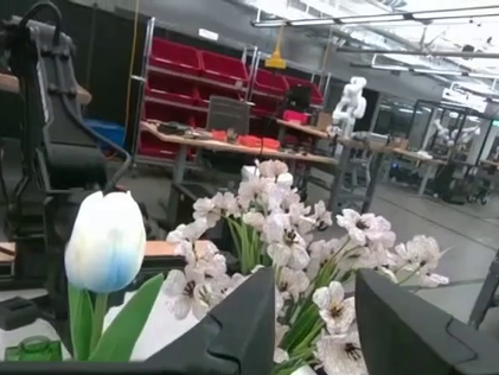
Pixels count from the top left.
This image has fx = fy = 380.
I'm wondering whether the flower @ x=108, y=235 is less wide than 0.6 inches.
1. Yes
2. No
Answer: 2
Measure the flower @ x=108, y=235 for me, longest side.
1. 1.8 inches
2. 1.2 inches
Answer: 1
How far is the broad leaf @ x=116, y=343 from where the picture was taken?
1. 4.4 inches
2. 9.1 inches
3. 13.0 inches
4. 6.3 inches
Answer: 4
